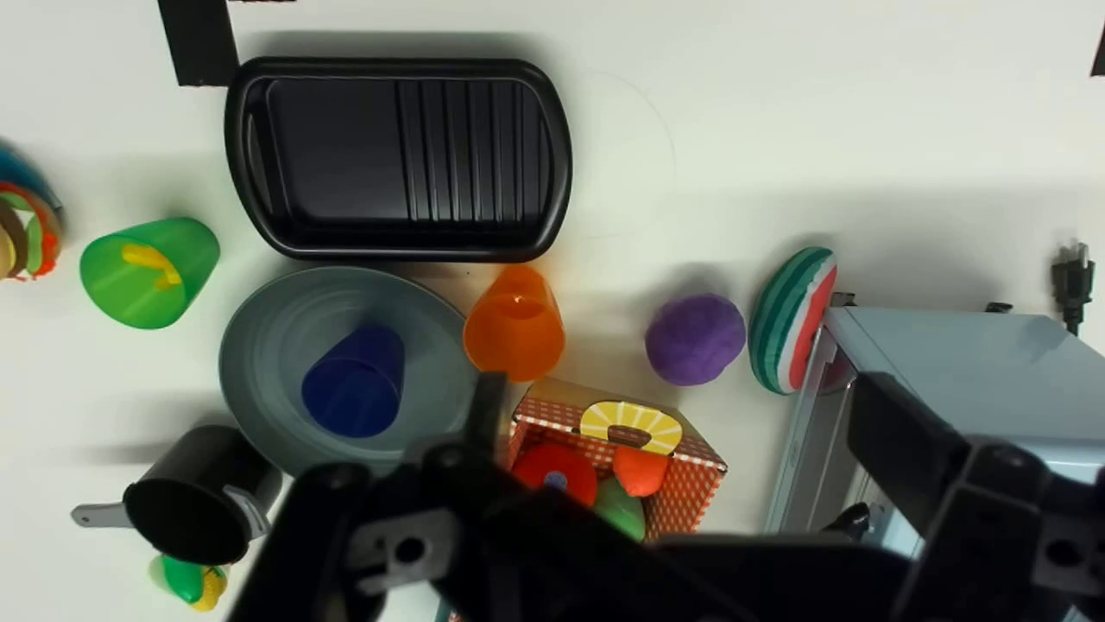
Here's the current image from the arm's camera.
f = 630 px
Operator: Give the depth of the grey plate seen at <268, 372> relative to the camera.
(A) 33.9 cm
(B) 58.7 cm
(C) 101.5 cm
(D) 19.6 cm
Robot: B
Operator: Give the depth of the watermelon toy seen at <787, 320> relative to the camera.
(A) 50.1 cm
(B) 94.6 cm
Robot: A
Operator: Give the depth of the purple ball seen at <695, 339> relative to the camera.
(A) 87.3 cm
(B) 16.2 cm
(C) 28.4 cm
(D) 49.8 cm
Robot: D
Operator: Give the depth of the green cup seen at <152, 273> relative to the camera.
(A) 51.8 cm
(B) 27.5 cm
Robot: A
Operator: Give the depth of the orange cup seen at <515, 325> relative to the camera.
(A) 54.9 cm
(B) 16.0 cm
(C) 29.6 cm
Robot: A
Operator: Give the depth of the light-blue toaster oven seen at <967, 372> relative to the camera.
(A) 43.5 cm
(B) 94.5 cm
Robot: A
